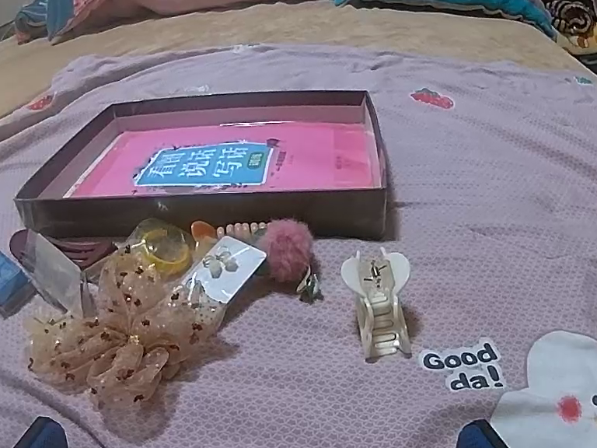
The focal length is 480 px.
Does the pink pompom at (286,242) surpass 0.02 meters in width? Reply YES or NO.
YES

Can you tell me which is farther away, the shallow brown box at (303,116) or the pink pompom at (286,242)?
the shallow brown box

